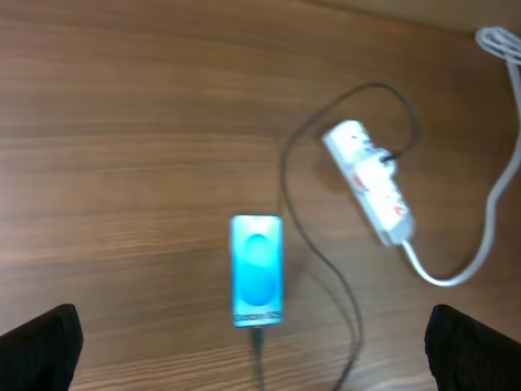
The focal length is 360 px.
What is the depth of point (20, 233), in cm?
38.9
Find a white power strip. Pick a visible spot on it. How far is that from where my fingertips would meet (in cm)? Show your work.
Where the fingertips would meet: pixel (254, 322), depth ~ 9.5 cm
White power strip: pixel (359, 157), depth ~ 53.6 cm
Ahead = object depth - fingertip depth = 53.6 - 9.5 = 44.1 cm
Right of the fingertips ~ 15.3 cm
Down from the fingertips ~ -9.2 cm
Total distance = sqrt(ahead**2 + right**2 + down**2) = sqrt(44.1**2 + 15.3**2 + (-9.2)**2) = 47.6 cm
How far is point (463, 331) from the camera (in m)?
0.079
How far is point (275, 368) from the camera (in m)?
0.474
